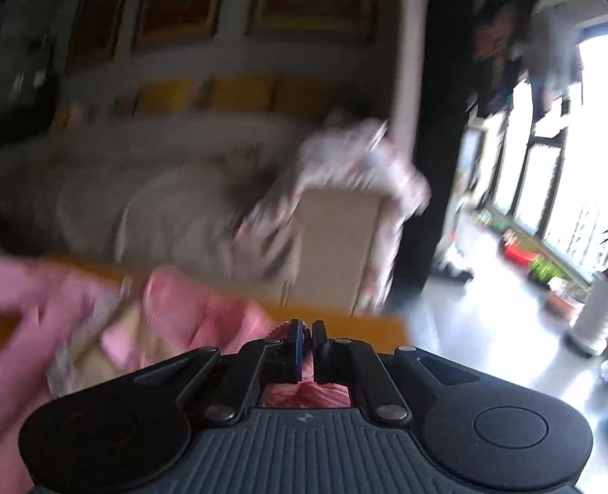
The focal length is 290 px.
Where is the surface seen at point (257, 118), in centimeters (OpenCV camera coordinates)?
(-23.4, -65.0, 137.3)

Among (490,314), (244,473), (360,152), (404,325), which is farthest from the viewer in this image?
(490,314)

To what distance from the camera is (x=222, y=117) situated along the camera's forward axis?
1393 mm

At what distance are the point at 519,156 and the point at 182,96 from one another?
3.328 metres

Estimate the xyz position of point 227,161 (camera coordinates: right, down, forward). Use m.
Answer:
(-0.338, -0.380, 1.237)

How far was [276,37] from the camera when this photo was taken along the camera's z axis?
1327 millimetres

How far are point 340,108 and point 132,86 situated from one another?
4.813ft

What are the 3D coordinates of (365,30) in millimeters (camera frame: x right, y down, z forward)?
(321, -1151, 1220)

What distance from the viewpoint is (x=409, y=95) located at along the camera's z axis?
3.007 ft

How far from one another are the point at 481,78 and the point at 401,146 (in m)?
1.690

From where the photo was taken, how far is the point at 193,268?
92.5 cm

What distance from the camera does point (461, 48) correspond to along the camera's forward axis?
87.8 centimetres

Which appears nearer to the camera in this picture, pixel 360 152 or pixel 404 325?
pixel 404 325

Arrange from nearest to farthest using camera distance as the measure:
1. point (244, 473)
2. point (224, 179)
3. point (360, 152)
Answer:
point (244, 473) < point (360, 152) < point (224, 179)

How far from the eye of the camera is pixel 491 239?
2.438 meters

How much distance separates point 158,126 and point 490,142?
11.842 ft

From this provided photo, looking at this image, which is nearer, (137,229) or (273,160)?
(137,229)

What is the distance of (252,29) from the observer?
1.320 meters

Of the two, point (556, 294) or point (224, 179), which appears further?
point (556, 294)

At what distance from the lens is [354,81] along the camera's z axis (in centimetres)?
135.1

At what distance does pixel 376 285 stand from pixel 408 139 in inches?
21.48

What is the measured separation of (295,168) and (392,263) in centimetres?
42.1

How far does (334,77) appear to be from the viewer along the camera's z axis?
1364 millimetres
